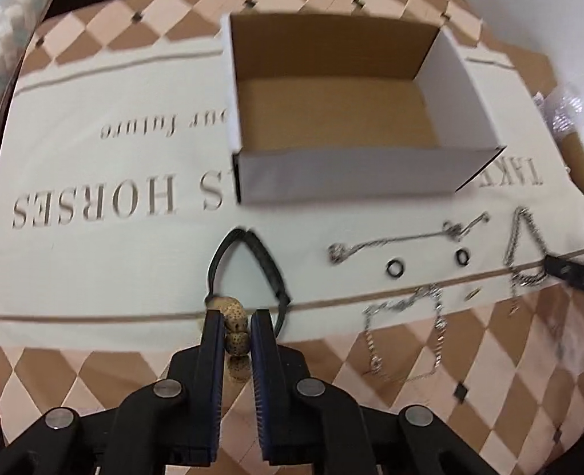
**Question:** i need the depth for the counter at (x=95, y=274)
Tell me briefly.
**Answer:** Somewhere near 21.6 centimeters.

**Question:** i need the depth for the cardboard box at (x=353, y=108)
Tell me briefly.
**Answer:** Somewhere near 27.6 centimeters.

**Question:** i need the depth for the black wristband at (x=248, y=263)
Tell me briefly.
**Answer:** Somewhere near 23.1 centimeters.

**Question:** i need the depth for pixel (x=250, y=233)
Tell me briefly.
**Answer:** Somewhere near 23.0 centimeters.

